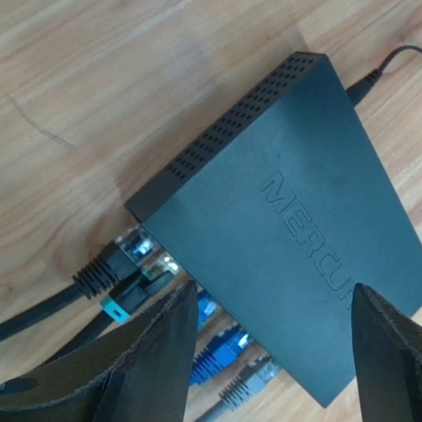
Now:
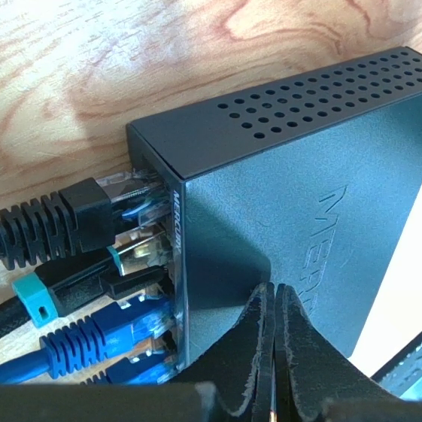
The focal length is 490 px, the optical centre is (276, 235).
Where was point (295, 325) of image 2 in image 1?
on the gripper
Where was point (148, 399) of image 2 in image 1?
on the gripper
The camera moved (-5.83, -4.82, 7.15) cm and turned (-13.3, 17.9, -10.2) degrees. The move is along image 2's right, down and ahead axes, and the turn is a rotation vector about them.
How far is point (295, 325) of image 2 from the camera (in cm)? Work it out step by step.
Match in image 1: it moves with the camera, so can't triangulate
Depth by eye: about 10.6 cm
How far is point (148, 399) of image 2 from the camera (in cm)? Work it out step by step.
Match in image 1: it moves with the camera, so can't triangulate
Depth by eye: about 3.3 cm
